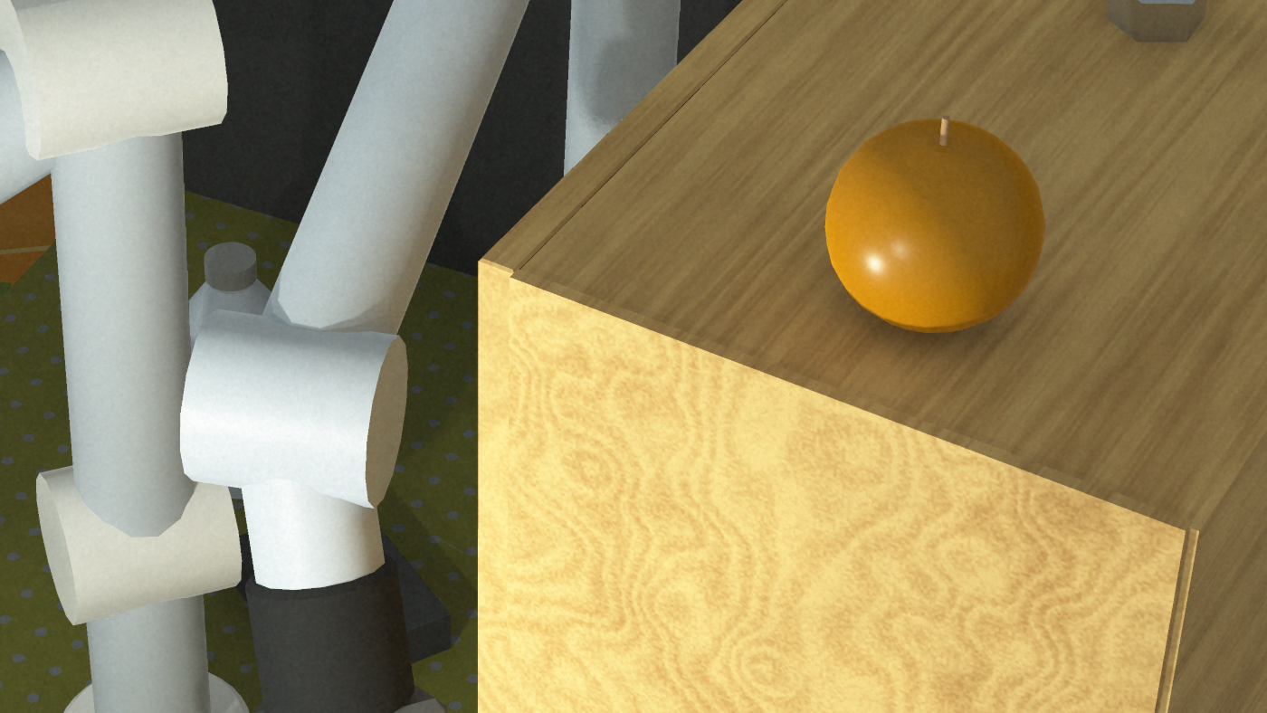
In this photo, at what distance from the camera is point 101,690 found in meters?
1.84

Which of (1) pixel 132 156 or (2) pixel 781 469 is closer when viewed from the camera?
(2) pixel 781 469

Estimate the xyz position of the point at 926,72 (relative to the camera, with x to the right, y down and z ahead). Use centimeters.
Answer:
(10.6, -10.3, 126.9)

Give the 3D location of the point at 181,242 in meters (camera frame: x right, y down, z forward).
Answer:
(-0.214, -0.054, 1.653)

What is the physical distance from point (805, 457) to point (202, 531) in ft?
2.24

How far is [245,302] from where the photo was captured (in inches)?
79.30

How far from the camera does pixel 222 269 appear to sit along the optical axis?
78.84 inches

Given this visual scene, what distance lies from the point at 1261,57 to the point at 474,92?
14.65 inches

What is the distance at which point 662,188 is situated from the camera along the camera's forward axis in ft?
3.97

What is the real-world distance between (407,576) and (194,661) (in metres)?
0.19

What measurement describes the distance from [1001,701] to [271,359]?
1.293 ft

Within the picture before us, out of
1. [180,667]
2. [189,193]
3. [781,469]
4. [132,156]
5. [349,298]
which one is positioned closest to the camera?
[781,469]

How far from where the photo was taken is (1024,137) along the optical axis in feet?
4.07

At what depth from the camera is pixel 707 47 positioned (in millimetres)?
1278

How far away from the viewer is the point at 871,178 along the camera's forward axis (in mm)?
1118

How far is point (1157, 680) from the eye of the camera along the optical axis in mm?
1118

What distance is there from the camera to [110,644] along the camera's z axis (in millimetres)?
1810

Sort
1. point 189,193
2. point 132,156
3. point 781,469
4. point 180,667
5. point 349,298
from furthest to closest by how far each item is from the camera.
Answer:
point 189,193 > point 180,667 > point 132,156 > point 349,298 > point 781,469

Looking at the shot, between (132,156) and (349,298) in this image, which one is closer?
(349,298)

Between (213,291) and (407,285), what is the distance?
22.15 inches

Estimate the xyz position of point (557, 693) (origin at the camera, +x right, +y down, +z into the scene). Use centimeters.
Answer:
(-2.7, 12.3, 127.4)

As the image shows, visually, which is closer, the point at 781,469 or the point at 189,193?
the point at 781,469

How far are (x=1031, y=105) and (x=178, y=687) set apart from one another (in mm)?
741
